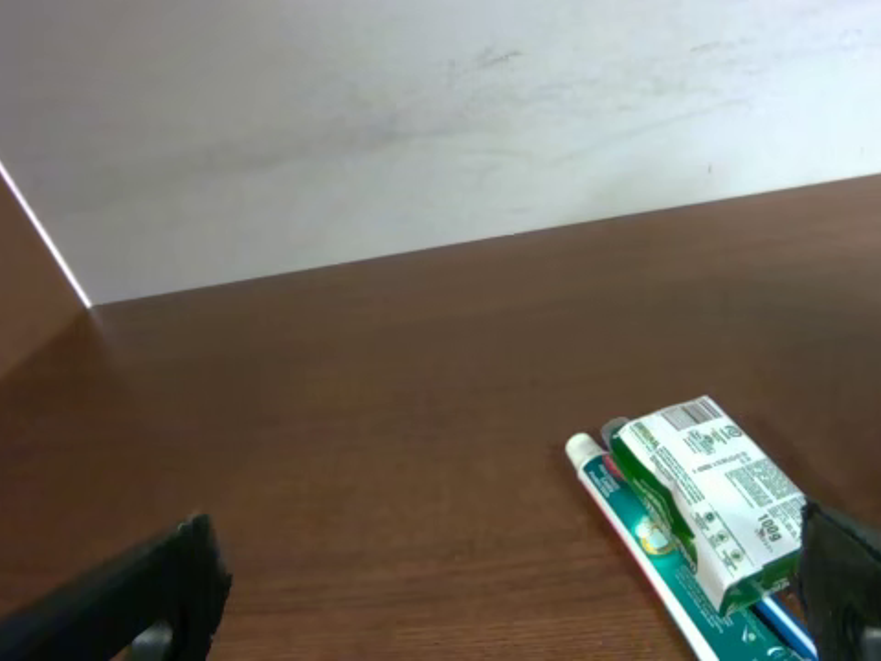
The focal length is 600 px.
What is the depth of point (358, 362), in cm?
47.2
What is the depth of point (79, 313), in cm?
67.3
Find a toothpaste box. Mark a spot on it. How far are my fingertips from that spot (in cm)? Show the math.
Where the fingertips would meet: pixel (510, 542), depth ≈ 9.5 cm
Toothpaste box: pixel (716, 489), depth ≈ 24.5 cm
Forward = object depth - fingertip depth = 24.5 - 9.5 = 15.0 cm
Right of the fingertips ≈ 8.4 cm
Down from the fingertips ≈ 3.1 cm
Distance = sqrt(forward^2 + right^2 + down^2) = sqrt(15.0^2 + 8.4^2 + 3.1^2) = 17.5 cm
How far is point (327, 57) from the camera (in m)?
0.540
